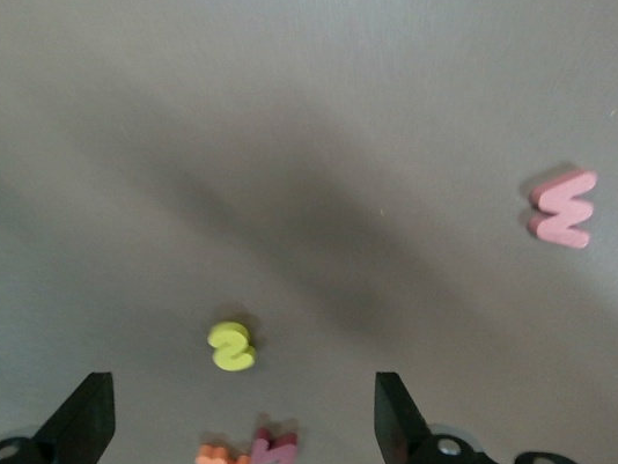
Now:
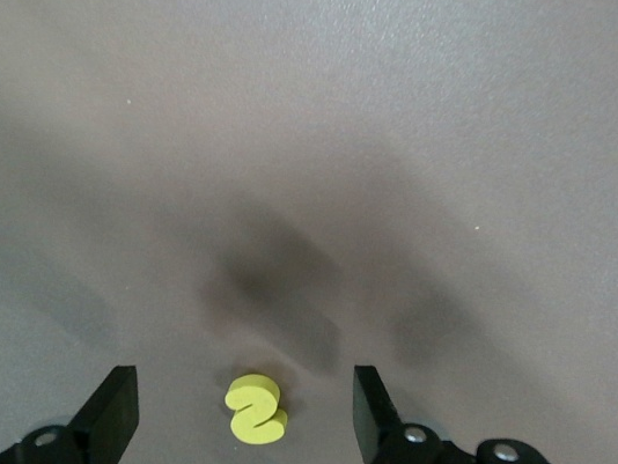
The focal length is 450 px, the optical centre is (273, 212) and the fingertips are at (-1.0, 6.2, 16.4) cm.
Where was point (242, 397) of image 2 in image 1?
[221, 338]
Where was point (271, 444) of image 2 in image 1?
[244, 370]
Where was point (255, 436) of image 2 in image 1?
[232, 365]
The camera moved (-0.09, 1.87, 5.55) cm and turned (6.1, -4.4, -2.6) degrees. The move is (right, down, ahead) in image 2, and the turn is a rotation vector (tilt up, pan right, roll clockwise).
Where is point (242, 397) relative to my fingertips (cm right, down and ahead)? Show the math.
In image 1: (221, 338)
Lens distortion: small
Corrected for the turn = (221, 338) rotated by (-6.1, 4.4, 2.6) degrees = (248, 389)
Shift in y = 389 − 397 = -8 px, too small to triangulate
Estimated depth ≈ 16.3 cm
Right of the camera = (x − centre x) × depth ÷ focal length = (242 − 273) × 16.3 ÷ 450 = -1.1 cm
Down from the camera = (y − centre y) × depth ÷ focal length = (397 − 212) × 16.3 ÷ 450 = 6.7 cm
From the fingertips = (right, down, depth) − fingertips = (-1.1, 6.7, 16.3) − (-1.0, 6.2, 16.4) = (-0.1, 0.5, -0.1) cm
Between the fingers? yes
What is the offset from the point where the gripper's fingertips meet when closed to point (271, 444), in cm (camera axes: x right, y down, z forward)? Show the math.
In image 1: (244, 370)
Lens distortion: small
Corrected for the turn = (244, 370) rotated by (-6.1, 4.4, 2.6) degrees = (270, 425)
Shift in y = 425 − 444 = -19 px
Pixels from centre = 425 − 212 = 213 px
Depth = (focal length × move down − pixels from centre × move ahead) ÷ shift = (450 × 1.87 − 213 × 5.55) ÷ (-19) = (841.5 − 1182.15) ÷ (-19) = -340.65 ÷ (-19) = 17.9 cm
Right of the camera = (x − centre x) × depth ÷ focal length = (271 − 273) × 17.9 ÷ 450 = -0.1 cm
Down from the camera = (y − centre y) × depth ÷ focal length = (444 − 212) × 17.9 ÷ 450 = 9.2 cm
From the fingertips = (right, down, depth) − fingertips = (-0.1, 9.2, 17.9) − (-1.0, 6.2, 16.4) = (0.9, 3.0, 1.5) cm
Between the fingers? no
